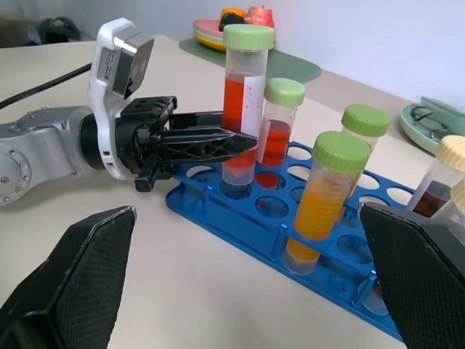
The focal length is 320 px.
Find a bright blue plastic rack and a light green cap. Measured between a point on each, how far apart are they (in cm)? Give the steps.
Bright blue plastic rack: at (252, 216), depth ≈ 25.9 cm
Light green cap: at (342, 152), depth ≈ 19.3 cm
Gap across the image ≈ 6.4 cm
Depth gap = 25.9 - 19.3 = 6.6 cm
Distance = sqrt(gap across the image^2 + depth gap^2) = sqrt(6.4^2 + 6.6^2) = 9.2 cm
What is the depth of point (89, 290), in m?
0.069
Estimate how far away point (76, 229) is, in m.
0.077
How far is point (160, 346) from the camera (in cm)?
21.9
